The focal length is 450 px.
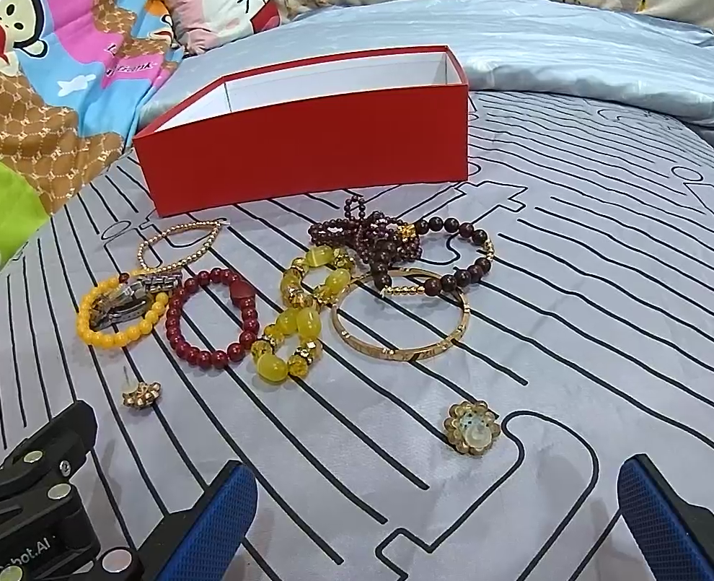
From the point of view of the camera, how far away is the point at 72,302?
0.253 metres

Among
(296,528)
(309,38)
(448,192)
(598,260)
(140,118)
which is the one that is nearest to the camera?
(296,528)

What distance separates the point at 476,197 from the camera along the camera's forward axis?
0.861ft

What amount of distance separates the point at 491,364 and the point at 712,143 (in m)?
0.483

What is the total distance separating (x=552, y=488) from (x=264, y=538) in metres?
0.093

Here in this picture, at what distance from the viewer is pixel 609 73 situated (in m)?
0.408

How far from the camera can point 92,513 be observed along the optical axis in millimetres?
137

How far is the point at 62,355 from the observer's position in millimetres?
215

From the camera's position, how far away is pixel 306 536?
122mm

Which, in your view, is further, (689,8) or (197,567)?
(689,8)

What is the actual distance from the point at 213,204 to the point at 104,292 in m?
0.101

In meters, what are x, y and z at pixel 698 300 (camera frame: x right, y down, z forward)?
(0.161, 0.001, 0.168)

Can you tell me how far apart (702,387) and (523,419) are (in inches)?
3.06

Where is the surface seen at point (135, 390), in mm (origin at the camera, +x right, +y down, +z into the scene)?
(-100, 40, 179)

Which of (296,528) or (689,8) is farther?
(689,8)

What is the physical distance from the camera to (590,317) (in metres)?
0.173

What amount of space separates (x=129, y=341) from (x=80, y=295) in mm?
87

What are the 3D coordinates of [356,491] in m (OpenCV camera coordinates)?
(-0.002, 0.063, 0.133)

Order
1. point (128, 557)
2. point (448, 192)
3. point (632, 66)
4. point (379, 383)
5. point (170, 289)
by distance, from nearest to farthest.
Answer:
point (128, 557) → point (379, 383) → point (170, 289) → point (448, 192) → point (632, 66)

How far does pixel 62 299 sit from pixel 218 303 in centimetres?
13.7

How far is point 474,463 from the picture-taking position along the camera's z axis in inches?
5.24

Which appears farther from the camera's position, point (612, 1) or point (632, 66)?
point (612, 1)

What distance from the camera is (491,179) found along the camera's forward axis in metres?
0.279
